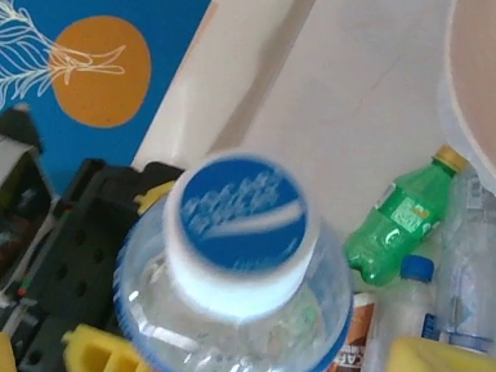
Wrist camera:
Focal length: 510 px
Which way does the blue-capped bottle at (200,326) slide in the picture if it's pulled away from the small bottle at (472,229), left or right?
left
Which of the two gets the smaller horizontal pixel coordinate, the small bottle at (472,229) or the blue-capped bottle at (200,326)?
the blue-capped bottle
